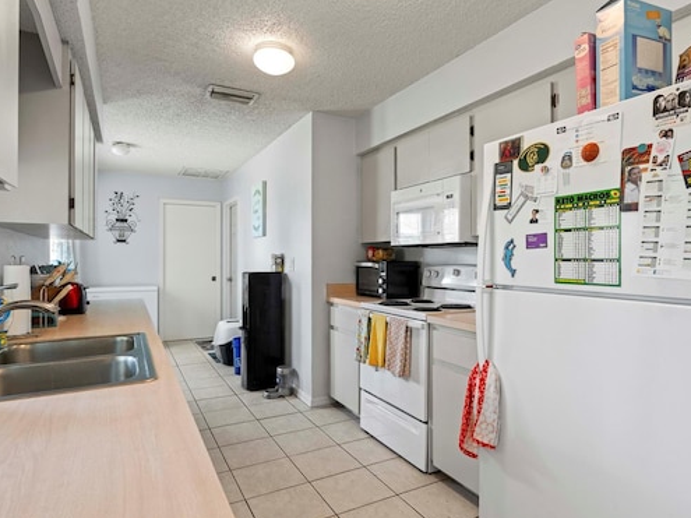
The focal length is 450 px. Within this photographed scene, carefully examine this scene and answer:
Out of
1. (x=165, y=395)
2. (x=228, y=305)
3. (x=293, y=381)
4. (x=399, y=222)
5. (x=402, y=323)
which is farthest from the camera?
(x=228, y=305)

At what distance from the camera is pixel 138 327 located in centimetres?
227

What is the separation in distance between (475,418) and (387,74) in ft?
7.13

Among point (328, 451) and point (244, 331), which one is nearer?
point (328, 451)

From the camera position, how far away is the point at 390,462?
2.64m

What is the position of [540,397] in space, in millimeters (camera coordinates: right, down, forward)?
(640, 451, 1439)

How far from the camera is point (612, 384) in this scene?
1226 millimetres

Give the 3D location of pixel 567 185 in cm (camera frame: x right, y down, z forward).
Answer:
(70, -23, 137)

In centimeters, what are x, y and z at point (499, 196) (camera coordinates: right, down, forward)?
(57, -23, 162)

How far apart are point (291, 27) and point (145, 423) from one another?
6.68 ft

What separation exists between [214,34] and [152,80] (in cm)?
84

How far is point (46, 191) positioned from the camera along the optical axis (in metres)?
1.99

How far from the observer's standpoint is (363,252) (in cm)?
378

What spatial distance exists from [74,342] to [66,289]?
54 cm

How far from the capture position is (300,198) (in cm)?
381

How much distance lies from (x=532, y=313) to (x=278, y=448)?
1989 millimetres

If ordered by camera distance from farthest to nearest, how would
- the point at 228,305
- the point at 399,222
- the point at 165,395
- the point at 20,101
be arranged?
the point at 228,305 > the point at 399,222 > the point at 20,101 > the point at 165,395

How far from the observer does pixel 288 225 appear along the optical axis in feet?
13.4

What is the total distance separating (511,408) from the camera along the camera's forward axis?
155 cm

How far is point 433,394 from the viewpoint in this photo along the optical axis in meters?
2.41

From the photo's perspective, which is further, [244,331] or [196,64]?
[244,331]

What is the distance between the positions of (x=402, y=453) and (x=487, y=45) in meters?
2.36

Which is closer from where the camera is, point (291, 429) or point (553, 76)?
point (553, 76)
